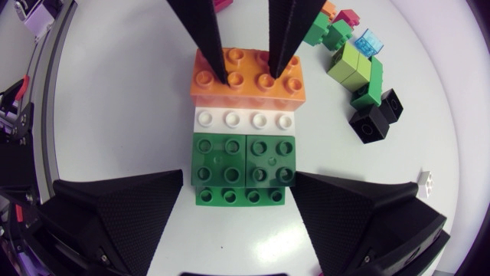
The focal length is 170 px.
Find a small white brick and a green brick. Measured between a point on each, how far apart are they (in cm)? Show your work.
Small white brick: at (217, 119), depth: about 10.2 cm
Green brick: at (271, 149), depth: about 10.1 cm
Offset in the image plane: about 3.6 cm
Depth offset = 10.2 - 10.1 = 0.1 cm
Straight-line distance = sqrt(offset in the image plane^2 + depth offset^2) = sqrt(3.6^2 + 0.1^2) = 3.6 cm
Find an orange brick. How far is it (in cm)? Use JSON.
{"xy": [257, 92], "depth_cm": 8.9}
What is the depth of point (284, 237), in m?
0.126
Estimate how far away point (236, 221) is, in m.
0.126
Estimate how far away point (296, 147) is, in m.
0.144
